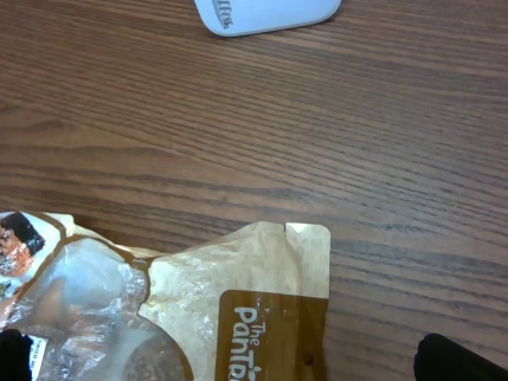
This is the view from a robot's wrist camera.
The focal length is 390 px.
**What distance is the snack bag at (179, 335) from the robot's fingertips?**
about 12.1 cm

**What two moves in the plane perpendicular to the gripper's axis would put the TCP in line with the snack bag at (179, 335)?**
2.9 cm left, 7.6 cm down

